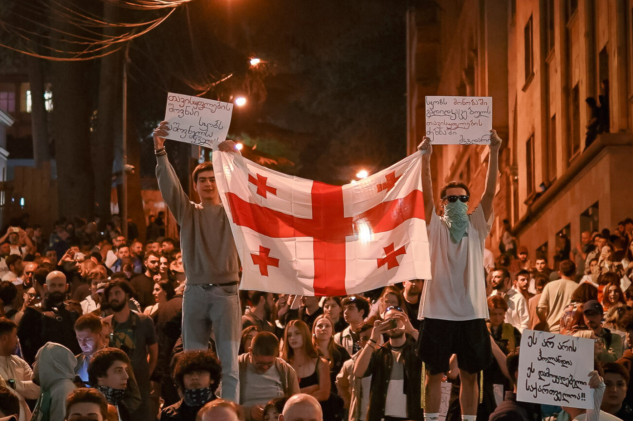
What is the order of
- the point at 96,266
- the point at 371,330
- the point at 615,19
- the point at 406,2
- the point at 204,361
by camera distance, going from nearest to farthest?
the point at 204,361 → the point at 371,330 → the point at 96,266 → the point at 615,19 → the point at 406,2

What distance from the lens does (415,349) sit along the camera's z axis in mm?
12912

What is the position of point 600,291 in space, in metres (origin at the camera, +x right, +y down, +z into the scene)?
(3.83, 1.09, 19.17)

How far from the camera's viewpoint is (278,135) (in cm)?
5028

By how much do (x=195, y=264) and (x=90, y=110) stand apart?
30611 mm

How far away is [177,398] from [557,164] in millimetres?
27553

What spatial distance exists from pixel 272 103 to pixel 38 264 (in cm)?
2832

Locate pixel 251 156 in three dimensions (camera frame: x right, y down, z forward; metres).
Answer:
(-2.22, -1.82, 47.94)

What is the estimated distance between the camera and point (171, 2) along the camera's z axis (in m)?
39.1

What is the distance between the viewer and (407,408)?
41.6 ft

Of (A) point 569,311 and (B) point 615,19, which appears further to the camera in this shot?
(B) point 615,19

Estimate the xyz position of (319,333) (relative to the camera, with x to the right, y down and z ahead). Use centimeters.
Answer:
(3, 121, 1396)

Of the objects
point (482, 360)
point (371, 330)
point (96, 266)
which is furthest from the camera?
point (96, 266)

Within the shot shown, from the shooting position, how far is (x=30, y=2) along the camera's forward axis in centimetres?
4016

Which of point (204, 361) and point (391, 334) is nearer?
point (204, 361)

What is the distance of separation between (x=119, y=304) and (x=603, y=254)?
11384mm

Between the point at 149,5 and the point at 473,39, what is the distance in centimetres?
2117

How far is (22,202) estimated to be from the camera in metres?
46.1

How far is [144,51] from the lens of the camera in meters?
43.7

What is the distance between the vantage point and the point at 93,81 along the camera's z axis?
4453 centimetres

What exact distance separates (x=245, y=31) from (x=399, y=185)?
111 ft

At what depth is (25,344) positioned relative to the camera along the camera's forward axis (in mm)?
13954

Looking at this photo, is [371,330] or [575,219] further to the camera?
[575,219]
